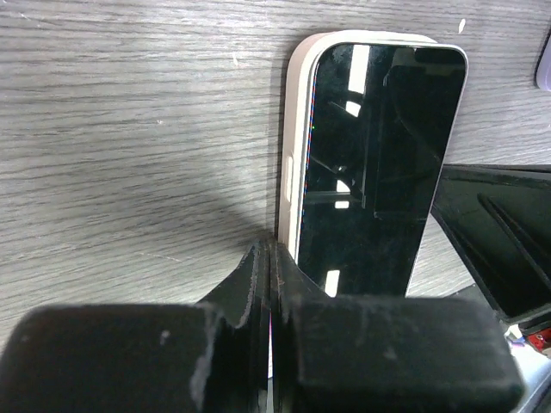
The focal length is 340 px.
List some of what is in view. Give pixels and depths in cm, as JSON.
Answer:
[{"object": "white phone case", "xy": [293, 171], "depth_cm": 13.2}]

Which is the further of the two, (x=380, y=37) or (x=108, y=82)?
(x=380, y=37)

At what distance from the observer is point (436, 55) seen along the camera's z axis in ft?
0.427

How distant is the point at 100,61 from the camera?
0.311 ft

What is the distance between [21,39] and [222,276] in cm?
10.6

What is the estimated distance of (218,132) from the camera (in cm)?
12.1

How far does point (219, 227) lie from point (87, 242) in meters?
0.048

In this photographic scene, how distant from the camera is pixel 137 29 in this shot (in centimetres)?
9.6

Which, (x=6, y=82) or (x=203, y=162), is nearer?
(x=6, y=82)

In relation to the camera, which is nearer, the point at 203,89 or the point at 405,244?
the point at 203,89

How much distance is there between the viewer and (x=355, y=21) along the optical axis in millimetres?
128

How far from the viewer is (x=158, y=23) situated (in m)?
0.098

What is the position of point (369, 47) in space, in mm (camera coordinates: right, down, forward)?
(33, -57, 119)

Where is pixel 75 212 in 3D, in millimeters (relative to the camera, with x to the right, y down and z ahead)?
(-65, 1, 109)

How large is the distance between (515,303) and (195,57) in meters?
0.157

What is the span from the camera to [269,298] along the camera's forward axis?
88 millimetres

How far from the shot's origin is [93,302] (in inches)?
4.92

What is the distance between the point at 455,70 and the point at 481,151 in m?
0.092
